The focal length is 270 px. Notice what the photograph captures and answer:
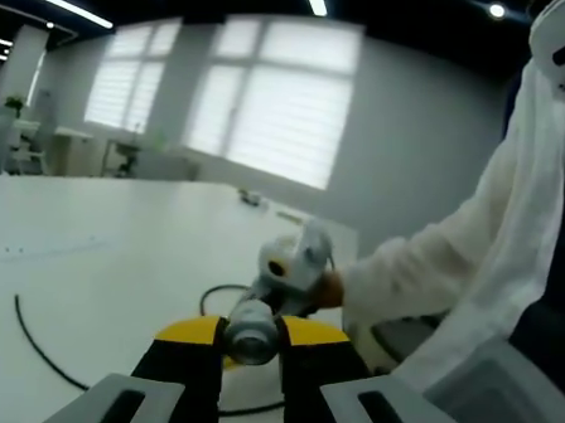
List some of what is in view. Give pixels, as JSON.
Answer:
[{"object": "cable gland", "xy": [252, 334]}]

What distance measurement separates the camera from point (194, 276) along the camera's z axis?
570 millimetres

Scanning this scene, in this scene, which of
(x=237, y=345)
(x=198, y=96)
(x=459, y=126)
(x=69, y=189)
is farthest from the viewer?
(x=198, y=96)

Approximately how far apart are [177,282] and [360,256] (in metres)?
2.157

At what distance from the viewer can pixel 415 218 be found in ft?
7.380

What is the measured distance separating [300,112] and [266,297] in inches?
94.61

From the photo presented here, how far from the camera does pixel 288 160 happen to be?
2.555m

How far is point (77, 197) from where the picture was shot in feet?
2.398

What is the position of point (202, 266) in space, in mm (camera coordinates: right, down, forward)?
(-196, 138, 635)

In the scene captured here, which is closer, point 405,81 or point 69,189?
point 69,189

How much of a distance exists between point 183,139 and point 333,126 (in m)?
1.689

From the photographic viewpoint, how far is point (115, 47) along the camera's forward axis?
10.216ft

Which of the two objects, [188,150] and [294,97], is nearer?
[294,97]

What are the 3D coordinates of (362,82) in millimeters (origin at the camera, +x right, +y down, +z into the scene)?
(799, -1214, 2272)

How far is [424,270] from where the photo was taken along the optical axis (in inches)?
12.61

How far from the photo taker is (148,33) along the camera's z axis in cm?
291.4

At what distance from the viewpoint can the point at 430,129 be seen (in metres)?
2.130

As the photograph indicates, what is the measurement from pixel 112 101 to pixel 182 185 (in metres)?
2.881
